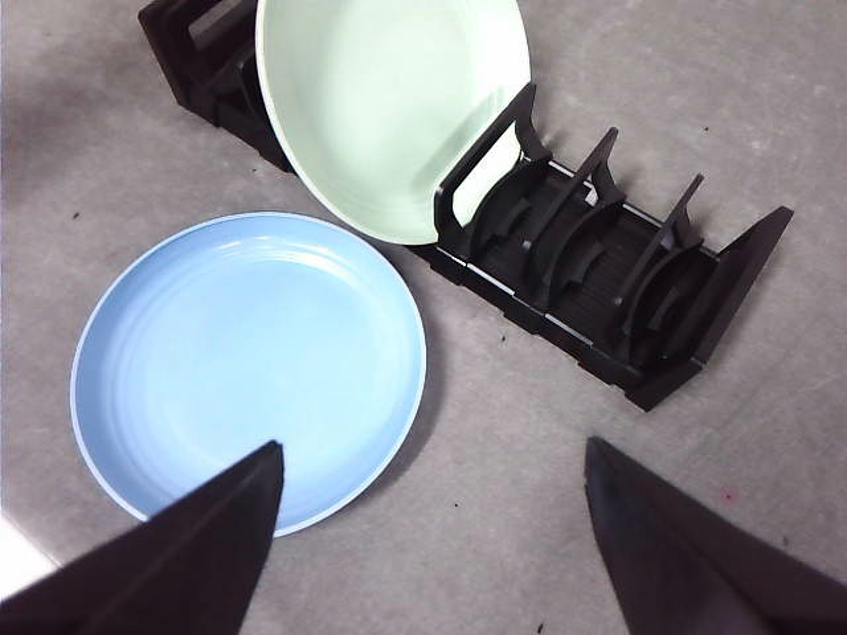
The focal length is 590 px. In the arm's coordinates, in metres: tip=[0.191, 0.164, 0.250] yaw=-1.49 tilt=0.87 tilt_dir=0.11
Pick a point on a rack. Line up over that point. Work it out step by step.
Rack: at (596, 278)
Where the gripper would land: (443, 570)
Gap right in the image: about 0.100 m
Gap up in the image: about 0.178 m
Image right, in the arm's axes = (cos(yaw), sin(yaw)) = (cos(-1.49), sin(-1.49)) = (0.081, -0.997)
Image up, in the arm's axes = (-sin(yaw), cos(yaw)) = (0.997, 0.081)
Move = gap right * image right + gap up * image up = 0.100 * (0.081, -0.997) + 0.178 * (0.997, 0.081) = (0.186, -0.085) m
Goal = tip + move = (0.191, 0.164) + (0.186, -0.085) = (0.377, 0.079) m
Length of the move = sqrt(0.186^2 + (-0.085)^2) = 0.205 m
Lined up to begin with (within 0.02 m)? 0.205 >= 0.02, so no
